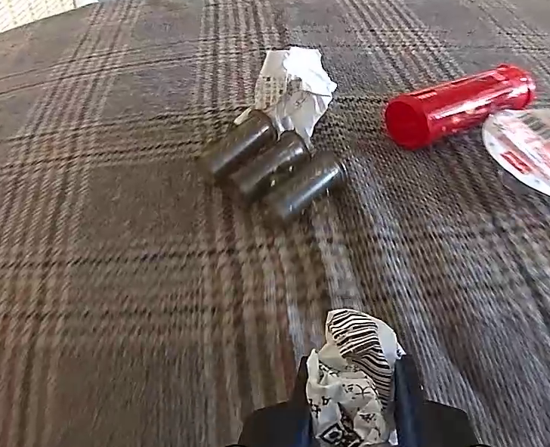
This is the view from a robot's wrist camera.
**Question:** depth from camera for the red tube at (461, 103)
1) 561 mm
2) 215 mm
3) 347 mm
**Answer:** 2) 215 mm

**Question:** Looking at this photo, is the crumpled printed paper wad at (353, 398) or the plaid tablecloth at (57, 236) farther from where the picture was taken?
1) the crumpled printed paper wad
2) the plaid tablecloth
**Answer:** 2) the plaid tablecloth

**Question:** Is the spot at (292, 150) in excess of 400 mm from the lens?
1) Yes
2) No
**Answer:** 2) No

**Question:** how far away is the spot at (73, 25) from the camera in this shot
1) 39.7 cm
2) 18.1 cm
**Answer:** 1) 39.7 cm

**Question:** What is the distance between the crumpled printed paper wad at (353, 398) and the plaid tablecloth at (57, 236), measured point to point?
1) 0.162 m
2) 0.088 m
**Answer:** 1) 0.162 m

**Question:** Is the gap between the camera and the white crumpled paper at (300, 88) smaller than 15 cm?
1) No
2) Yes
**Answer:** 1) No

